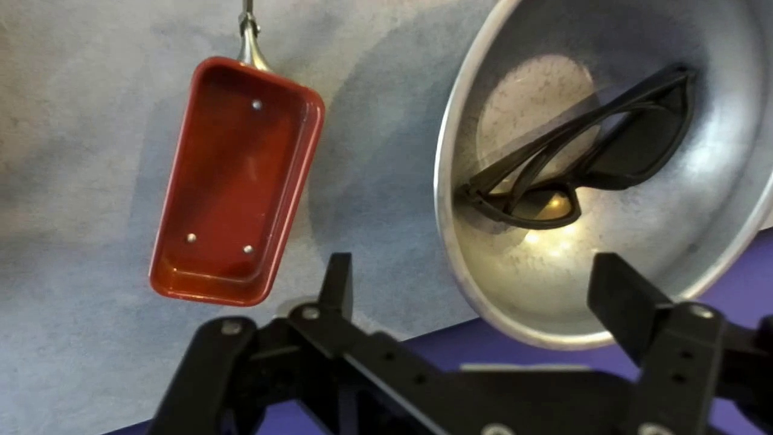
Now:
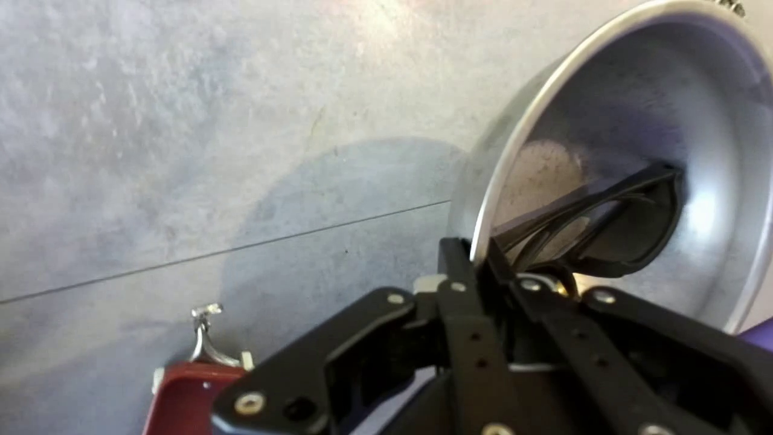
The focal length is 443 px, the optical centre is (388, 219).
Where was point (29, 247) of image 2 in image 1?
out of view
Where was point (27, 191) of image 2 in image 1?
out of view
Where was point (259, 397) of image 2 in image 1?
on the gripper
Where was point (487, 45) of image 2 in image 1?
out of view
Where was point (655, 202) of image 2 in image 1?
moved
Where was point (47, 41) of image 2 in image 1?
out of view
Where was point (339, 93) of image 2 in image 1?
out of view
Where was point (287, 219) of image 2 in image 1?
out of view
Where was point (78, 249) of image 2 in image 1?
out of view
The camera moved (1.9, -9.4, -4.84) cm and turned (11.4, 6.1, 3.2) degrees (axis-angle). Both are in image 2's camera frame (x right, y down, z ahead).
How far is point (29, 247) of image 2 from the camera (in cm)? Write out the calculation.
Match in image 1: out of view, so can't triangulate
Estimated depth ≈ 21.2 cm
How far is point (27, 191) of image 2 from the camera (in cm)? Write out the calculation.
Match in image 1: out of view, so can't triangulate
Estimated depth ≈ 20.9 cm
